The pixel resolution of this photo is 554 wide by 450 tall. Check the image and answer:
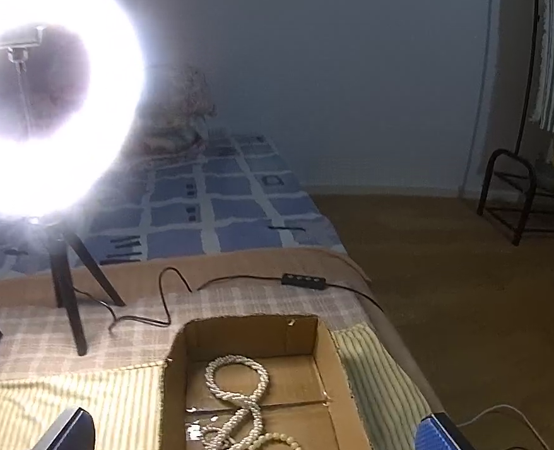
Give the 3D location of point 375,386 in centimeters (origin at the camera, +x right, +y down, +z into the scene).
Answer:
(11.6, 18.2, 40.9)

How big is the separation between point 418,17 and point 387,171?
0.82m

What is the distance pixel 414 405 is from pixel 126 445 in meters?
0.32

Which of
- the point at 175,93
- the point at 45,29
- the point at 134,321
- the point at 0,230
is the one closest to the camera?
the point at 45,29

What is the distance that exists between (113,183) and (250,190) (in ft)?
1.34

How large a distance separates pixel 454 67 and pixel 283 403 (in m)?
1.91

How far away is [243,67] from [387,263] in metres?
1.01

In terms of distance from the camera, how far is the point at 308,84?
167.7 cm

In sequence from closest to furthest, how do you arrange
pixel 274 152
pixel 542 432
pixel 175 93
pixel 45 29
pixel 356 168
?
pixel 45 29 < pixel 542 432 < pixel 175 93 < pixel 274 152 < pixel 356 168

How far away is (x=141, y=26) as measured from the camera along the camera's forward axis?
1418mm

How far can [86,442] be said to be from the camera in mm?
88

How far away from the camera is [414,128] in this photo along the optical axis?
6.082ft

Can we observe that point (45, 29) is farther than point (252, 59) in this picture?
No

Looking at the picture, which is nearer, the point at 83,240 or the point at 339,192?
the point at 83,240

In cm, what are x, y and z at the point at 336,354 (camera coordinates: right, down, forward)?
(6.2, 13.1, 37.9)

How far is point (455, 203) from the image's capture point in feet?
6.41

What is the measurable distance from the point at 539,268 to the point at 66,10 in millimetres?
1745

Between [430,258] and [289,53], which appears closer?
[430,258]

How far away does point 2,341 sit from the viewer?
1.474ft

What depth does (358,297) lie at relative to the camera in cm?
58.9

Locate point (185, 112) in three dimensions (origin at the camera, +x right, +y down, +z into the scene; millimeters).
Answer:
(-267, -348, 1122)

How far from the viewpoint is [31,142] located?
1.243 ft

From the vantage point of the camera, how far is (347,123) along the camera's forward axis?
5.886 feet
